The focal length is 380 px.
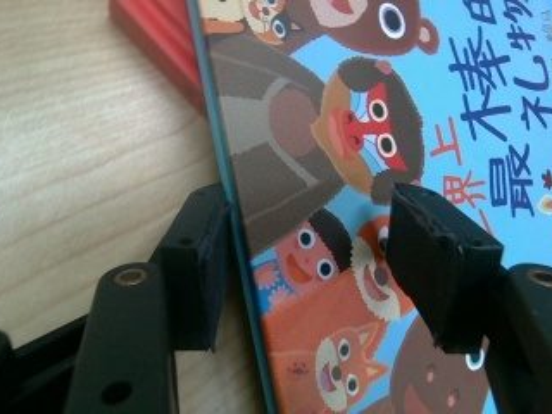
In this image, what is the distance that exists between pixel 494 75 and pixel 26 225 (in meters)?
0.170

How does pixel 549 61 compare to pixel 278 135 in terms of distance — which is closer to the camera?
pixel 278 135

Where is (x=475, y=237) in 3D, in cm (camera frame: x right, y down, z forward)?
(3.9, 0.6, 7.3)

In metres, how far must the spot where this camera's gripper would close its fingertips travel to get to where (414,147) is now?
0.041

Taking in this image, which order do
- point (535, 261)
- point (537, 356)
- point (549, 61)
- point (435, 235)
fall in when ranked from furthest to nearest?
point (549, 61) → point (535, 261) → point (435, 235) → point (537, 356)

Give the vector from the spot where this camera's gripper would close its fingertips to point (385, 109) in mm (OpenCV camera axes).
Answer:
(24, -32, 2)

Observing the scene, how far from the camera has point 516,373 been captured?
64 mm

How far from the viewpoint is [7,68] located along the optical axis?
0.090 metres

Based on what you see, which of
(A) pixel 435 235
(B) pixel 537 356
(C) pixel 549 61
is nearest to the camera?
(B) pixel 537 356

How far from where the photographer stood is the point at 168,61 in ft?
0.333

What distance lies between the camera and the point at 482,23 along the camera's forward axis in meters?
0.150

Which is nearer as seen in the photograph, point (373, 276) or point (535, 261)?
point (373, 276)

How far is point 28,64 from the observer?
0.092 m

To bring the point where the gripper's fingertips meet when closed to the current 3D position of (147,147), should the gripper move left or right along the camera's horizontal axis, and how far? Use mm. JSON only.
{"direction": "left", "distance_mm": 45}

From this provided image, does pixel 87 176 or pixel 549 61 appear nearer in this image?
pixel 87 176

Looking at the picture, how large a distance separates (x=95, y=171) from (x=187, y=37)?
4.1 centimetres

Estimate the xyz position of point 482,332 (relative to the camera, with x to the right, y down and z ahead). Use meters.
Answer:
(0.042, 0.025, 0.075)

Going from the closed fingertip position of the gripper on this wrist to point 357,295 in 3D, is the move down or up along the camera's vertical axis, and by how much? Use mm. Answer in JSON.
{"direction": "down", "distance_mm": 22}

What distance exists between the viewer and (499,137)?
147 millimetres

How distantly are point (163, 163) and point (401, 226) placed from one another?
2.61 inches

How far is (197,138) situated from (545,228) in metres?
0.148

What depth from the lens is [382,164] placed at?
0.110 m

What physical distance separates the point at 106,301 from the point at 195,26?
66 mm

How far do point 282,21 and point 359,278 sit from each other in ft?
0.233

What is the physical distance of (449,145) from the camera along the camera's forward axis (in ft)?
0.423

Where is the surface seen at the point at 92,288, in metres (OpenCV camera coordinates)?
(-0.047, 0.021, 0.094)

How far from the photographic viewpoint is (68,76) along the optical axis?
96mm
